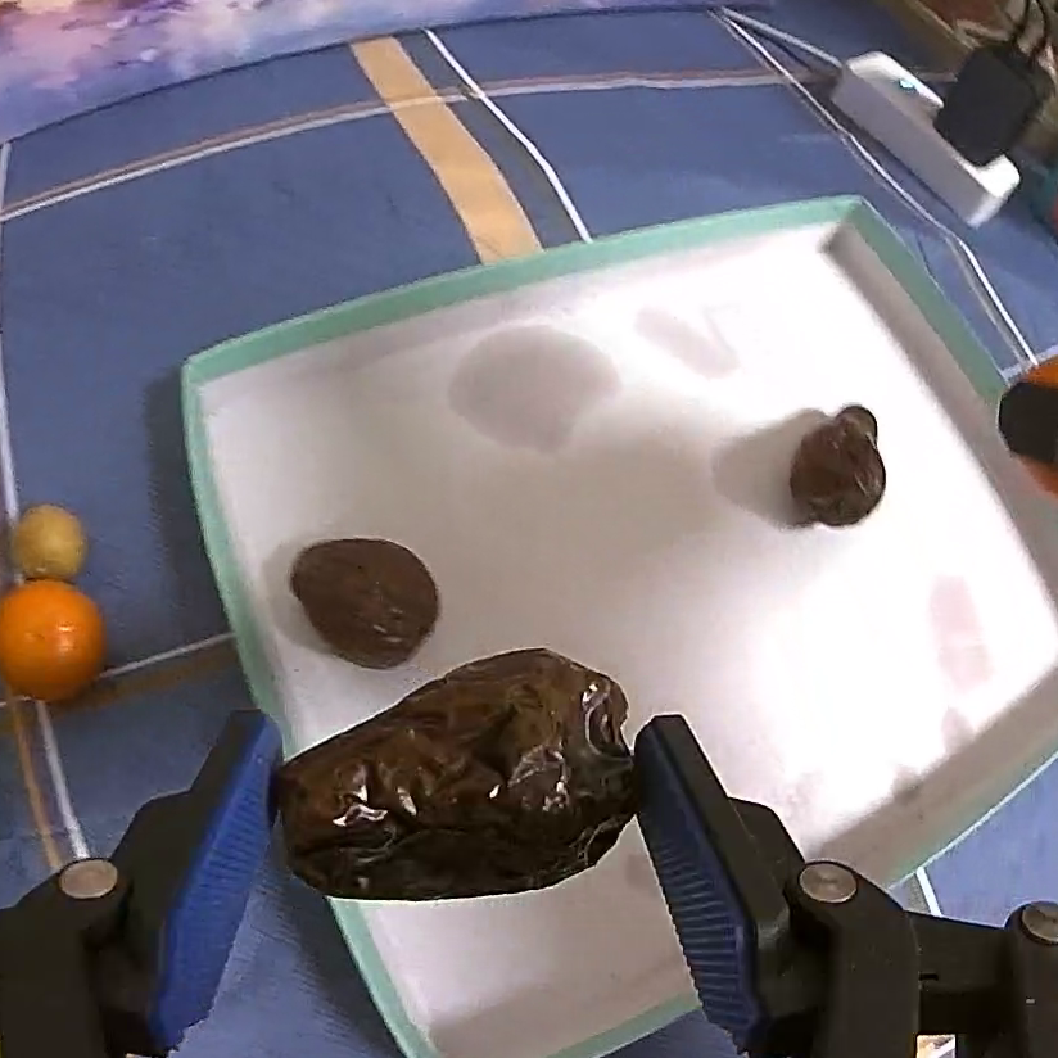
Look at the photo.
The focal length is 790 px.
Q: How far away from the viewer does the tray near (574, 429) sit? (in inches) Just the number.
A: 10.5
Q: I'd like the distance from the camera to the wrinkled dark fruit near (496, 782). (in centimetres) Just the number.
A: 10.0
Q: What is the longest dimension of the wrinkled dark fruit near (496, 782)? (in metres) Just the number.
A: 0.050
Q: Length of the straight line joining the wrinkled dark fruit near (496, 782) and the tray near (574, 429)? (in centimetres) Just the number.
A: 18.2
